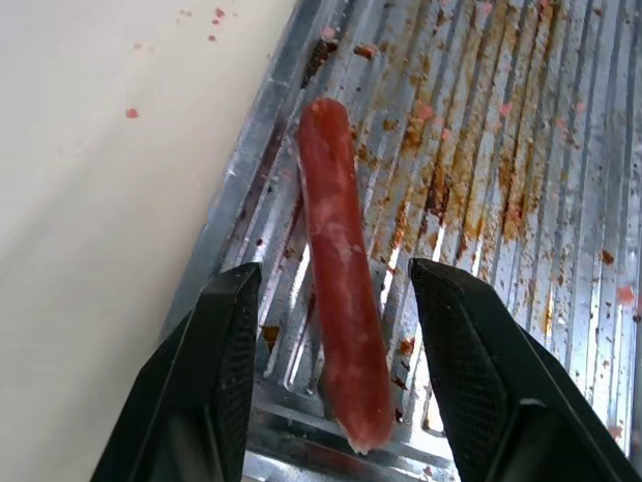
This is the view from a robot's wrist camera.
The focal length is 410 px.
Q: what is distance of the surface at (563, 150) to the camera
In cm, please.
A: 13.8
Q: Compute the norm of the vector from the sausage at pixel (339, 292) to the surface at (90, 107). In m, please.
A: 0.094
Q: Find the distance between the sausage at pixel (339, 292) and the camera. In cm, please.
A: 10.2
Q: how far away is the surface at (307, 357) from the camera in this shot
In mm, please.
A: 110
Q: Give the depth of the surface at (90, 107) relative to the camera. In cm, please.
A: 12.3
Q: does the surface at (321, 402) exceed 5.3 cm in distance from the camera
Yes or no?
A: yes
